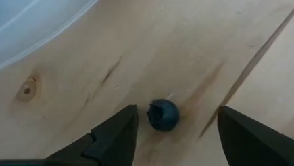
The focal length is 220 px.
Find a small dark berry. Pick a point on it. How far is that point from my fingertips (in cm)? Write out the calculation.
Where the fingertips would meet: at (178, 115), depth ≈ 11.0 cm
Small dark berry: at (163, 115), depth ≈ 10.7 cm
Forward = object depth − fingertip depth = 10.7 − 11.0 = -0.3 cm
Right of the fingertips ≈ -0.8 cm
Down from the fingertips ≈ 0.0 cm
Distance = √(forward² + right² + down²) = √((-0.3)² + (-0.8)² + 0.0²) = 0.9 cm
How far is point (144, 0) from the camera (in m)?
0.11
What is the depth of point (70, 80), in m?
0.11
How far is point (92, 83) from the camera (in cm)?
11.0
